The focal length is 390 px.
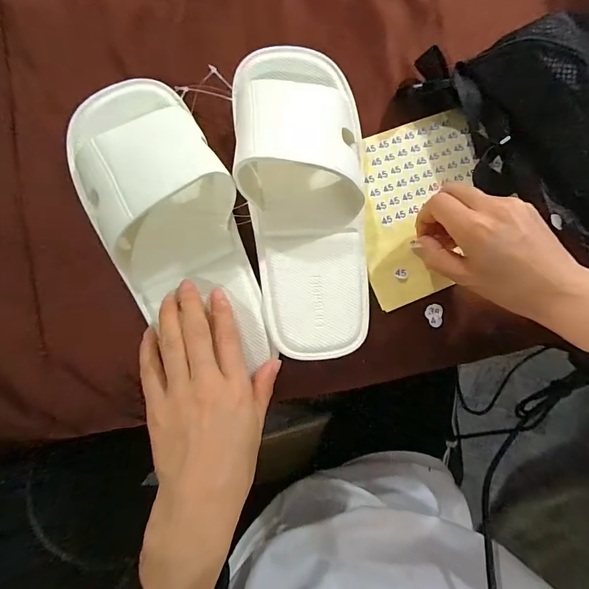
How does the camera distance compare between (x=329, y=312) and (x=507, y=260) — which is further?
(x=329, y=312)

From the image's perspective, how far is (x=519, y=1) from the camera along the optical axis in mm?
378

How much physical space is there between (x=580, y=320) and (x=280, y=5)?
0.390m

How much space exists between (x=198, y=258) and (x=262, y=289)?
0.061m

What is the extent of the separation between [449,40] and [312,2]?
0.144m

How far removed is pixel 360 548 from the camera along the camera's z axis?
373mm

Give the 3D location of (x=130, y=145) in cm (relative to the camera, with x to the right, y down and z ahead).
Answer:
(-13.0, -11.9, 30.2)

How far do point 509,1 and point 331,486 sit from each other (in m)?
0.551

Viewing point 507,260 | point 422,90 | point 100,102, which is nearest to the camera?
point 507,260

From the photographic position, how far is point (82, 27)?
1.157 ft

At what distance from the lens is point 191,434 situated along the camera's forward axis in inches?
10.09

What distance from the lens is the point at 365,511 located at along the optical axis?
15.82 inches

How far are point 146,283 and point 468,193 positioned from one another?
270mm

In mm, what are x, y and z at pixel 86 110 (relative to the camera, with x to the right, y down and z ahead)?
(-170, -150, 309)

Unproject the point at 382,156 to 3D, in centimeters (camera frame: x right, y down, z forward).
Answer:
(8.5, -13.3, 36.1)

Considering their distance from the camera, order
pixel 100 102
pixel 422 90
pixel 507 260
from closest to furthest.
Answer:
pixel 507 260
pixel 100 102
pixel 422 90

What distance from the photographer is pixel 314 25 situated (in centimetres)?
37.2

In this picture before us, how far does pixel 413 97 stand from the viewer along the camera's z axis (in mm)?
361

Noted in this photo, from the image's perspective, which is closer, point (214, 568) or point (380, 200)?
point (214, 568)

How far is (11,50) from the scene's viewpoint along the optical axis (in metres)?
0.346

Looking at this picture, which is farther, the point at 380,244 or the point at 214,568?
the point at 380,244

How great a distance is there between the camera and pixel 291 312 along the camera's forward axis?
324 millimetres

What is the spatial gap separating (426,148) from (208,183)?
21.2 cm
